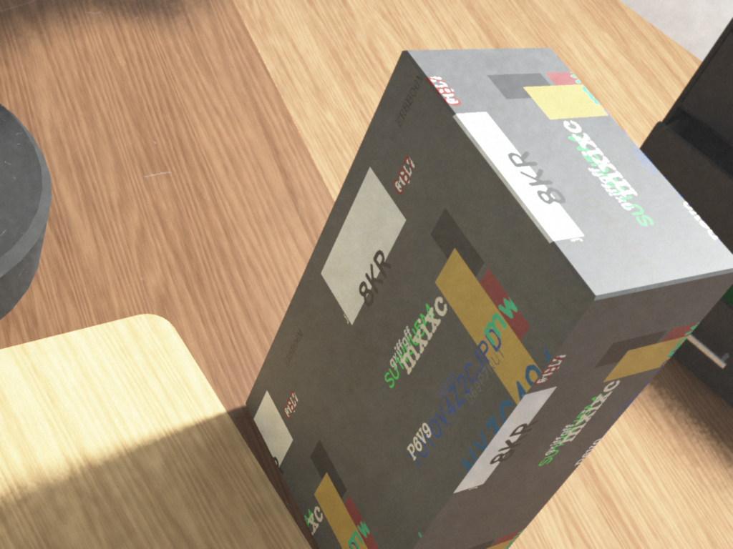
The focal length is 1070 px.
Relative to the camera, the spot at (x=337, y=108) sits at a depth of 2.083 m.
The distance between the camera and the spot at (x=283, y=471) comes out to 0.391 m.
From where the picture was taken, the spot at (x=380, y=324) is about 0.327 m away.
